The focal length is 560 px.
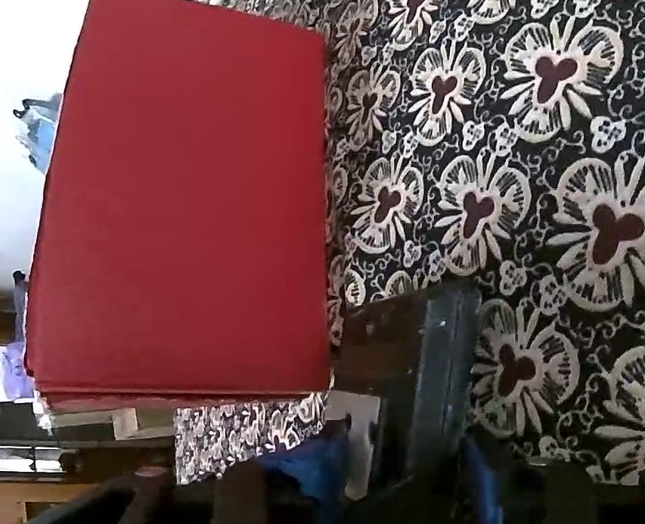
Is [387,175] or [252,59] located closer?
[387,175]

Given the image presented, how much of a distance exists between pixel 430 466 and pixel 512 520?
0.05 metres

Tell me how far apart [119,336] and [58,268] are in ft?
0.12

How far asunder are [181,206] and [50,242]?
0.06 meters

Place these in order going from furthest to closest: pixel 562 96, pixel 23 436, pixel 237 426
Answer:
pixel 23 436, pixel 237 426, pixel 562 96

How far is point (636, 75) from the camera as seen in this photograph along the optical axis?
0.12 metres

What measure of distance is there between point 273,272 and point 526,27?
0.483 ft

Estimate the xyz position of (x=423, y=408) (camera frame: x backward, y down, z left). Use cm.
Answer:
(-13.1, 3.5, -2.4)

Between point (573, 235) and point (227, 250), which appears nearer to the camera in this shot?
point (573, 235)

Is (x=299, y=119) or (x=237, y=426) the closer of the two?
(x=299, y=119)

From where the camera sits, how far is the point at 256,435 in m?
0.33

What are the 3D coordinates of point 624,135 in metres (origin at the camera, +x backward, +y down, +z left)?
(-0.120, -0.032, -0.072)

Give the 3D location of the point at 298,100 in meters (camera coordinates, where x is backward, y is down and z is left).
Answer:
(-0.277, -0.081, 0.014)

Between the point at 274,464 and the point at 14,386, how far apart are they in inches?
58.42

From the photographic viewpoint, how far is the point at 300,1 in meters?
0.33

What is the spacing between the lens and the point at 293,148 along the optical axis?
10.60 inches

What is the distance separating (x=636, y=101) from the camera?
0.385ft

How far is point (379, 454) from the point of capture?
0.14 meters

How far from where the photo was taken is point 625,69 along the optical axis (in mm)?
120

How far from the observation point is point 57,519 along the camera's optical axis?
0.07m

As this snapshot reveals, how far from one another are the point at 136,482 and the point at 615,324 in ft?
0.35

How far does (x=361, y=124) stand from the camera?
24.2 cm

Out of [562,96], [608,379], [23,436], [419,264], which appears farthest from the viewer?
[23,436]
